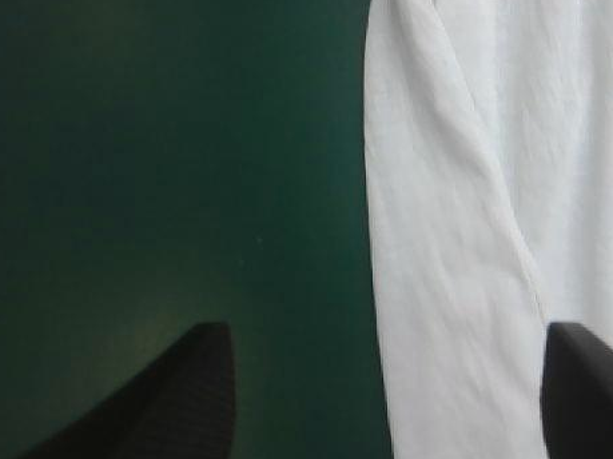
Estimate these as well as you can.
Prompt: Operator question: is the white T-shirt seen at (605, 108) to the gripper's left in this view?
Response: No.

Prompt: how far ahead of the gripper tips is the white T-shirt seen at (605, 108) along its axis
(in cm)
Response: 20.8 centimetres.

